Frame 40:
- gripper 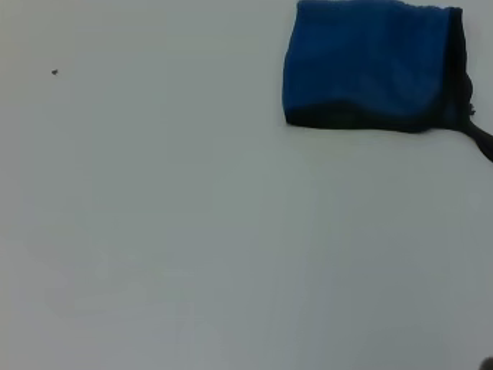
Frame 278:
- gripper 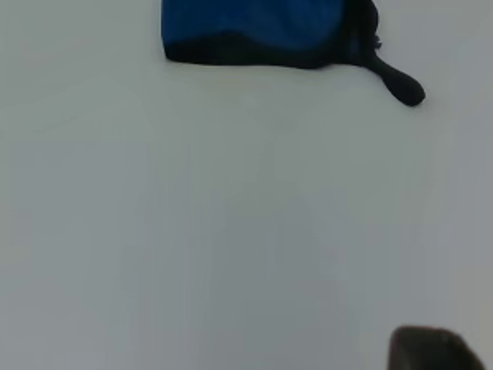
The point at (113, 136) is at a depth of 54.4cm.
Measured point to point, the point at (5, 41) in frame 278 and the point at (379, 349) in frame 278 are 26.7cm apart.
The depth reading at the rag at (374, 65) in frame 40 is 58.6cm.
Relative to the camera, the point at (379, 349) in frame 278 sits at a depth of 50.4cm.
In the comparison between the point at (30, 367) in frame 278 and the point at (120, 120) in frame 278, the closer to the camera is the point at (30, 367) in frame 278.
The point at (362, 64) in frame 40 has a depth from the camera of 58.7cm.
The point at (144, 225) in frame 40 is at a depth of 53.6cm.
